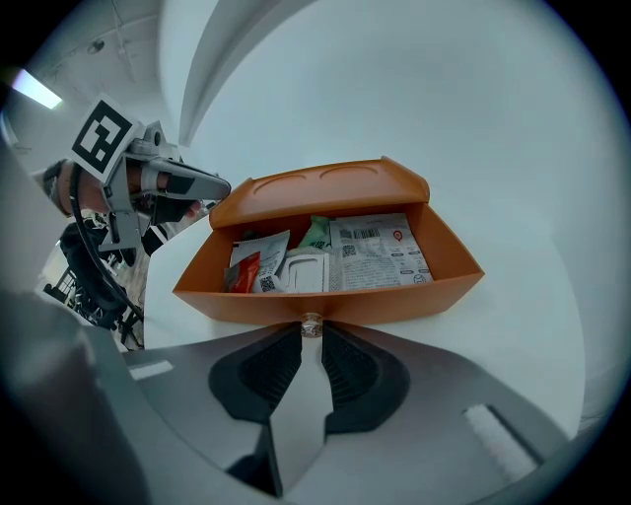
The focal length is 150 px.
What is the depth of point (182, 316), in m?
0.15
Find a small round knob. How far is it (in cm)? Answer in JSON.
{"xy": [312, 323], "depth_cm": 8.9}
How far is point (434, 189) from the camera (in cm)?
27.8
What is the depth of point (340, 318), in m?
0.10
